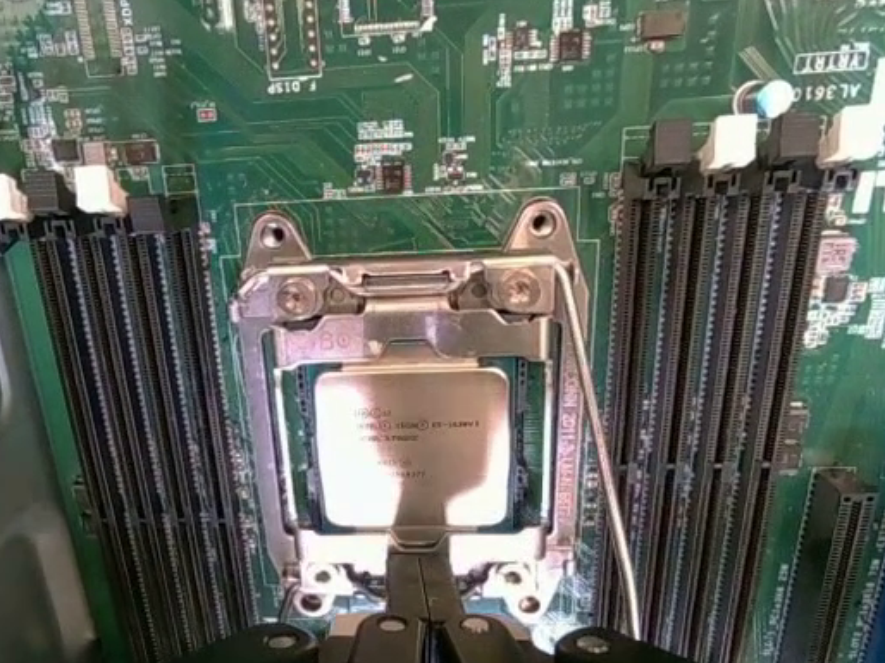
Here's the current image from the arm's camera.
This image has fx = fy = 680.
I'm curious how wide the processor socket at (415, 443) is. Around 4.4 centimeters.
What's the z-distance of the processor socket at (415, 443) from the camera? Around 15.3 centimeters.
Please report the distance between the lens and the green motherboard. Around 13.6 centimeters.
